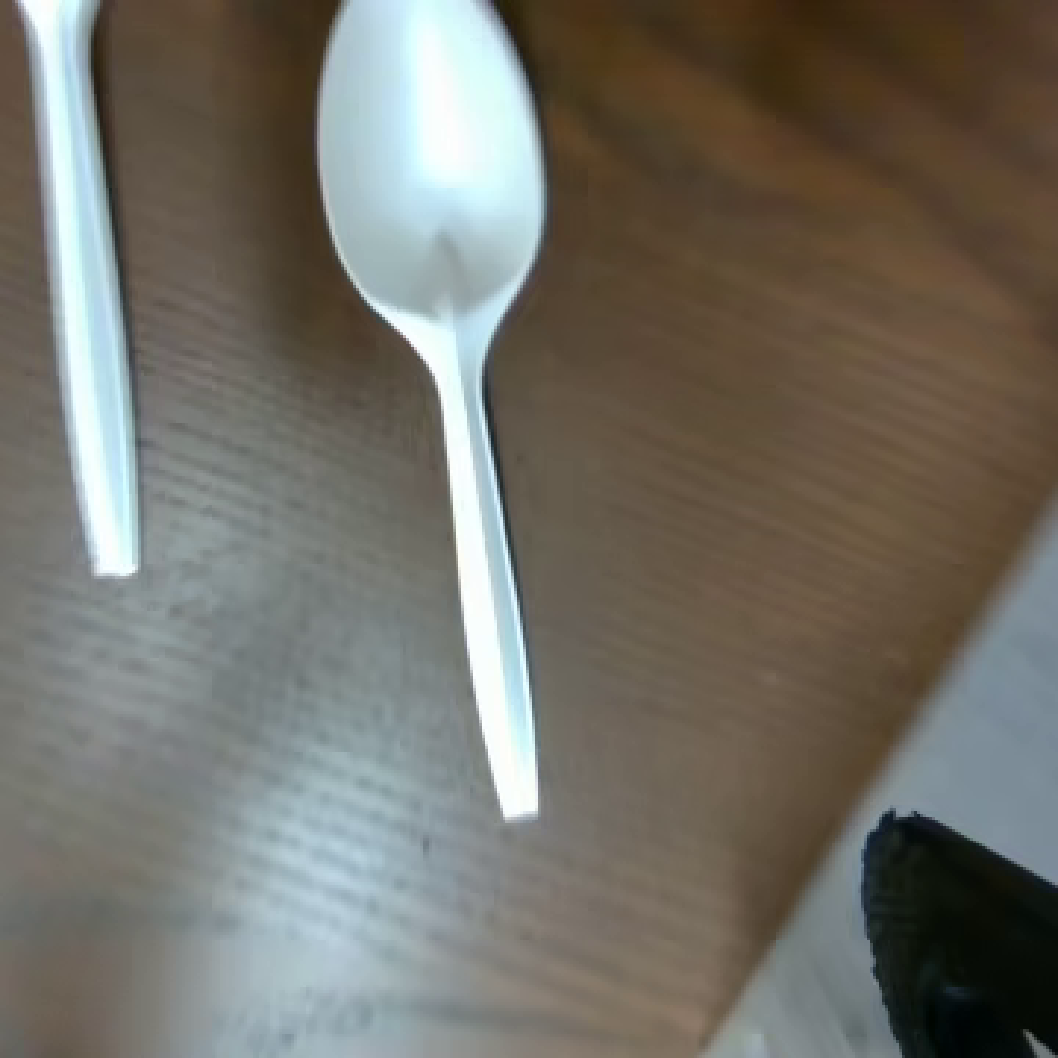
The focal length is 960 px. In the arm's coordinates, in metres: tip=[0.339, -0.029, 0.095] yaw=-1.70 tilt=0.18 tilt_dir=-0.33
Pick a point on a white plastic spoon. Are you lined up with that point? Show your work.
White plastic spoon: at (430, 113)
Going straight down, the gripper lands at: (384, 554)
Offset right in the image ≈ 0.008 m
Offset up in the image ≈ 0.084 m
Image right, in the arm's axes = (cos(yaw), sin(yaw)) = (cos(-1.70), sin(-1.70)) = (-0.129, -0.992)
Image up, in the arm's axes = (-sin(yaw), cos(yaw)) = (0.992, -0.129)
Move = offset right · image right + offset up · image up = 0.008 · (-0.129, -0.992) + 0.084 · (0.992, -0.129) = (0.082, -0.019) m
Target = tip + move = (0.339, -0.029) + (0.082, -0.019) = (0.421, -0.048) m
Length of the move = √(0.082² + (-0.019)²) = 0.084 m
Lined up (within 0.02 m)? 0.084 ≥ 0.02, so no
